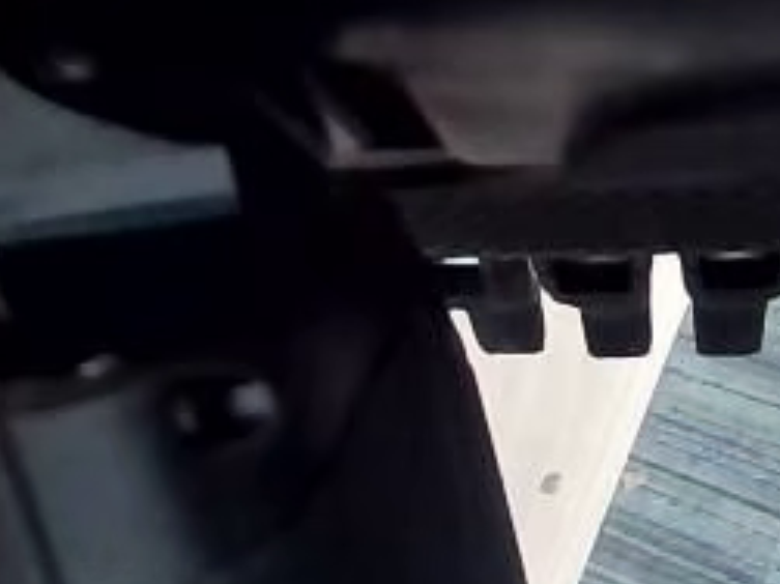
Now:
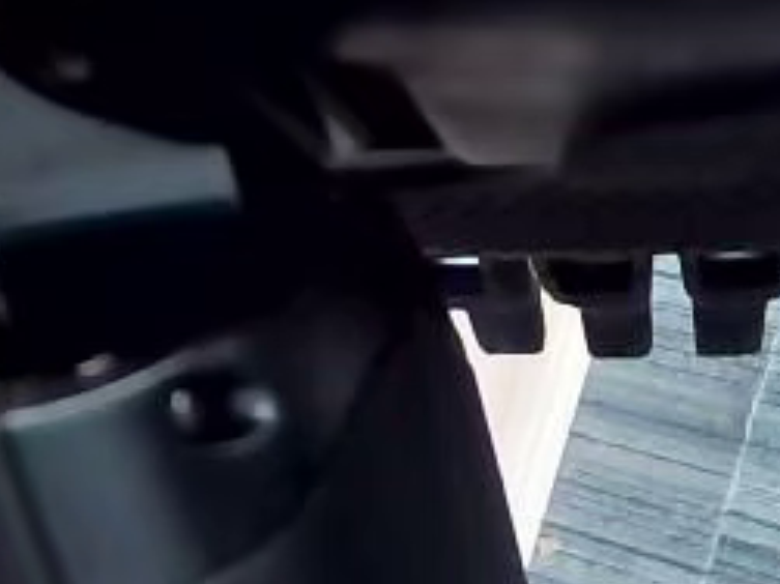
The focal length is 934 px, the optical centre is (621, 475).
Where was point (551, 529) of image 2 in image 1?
[637, 464]
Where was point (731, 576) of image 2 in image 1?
out of view
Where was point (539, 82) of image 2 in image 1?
on the gripper
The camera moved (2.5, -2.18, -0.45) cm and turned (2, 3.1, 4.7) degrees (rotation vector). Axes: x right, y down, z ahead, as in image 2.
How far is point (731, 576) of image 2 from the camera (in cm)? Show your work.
In image 1: out of view, so can't triangulate
Depth ≈ 60.1 cm
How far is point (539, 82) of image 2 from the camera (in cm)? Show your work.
In image 1: it moves with the camera, so can't triangulate
Depth ≈ 5.0 cm
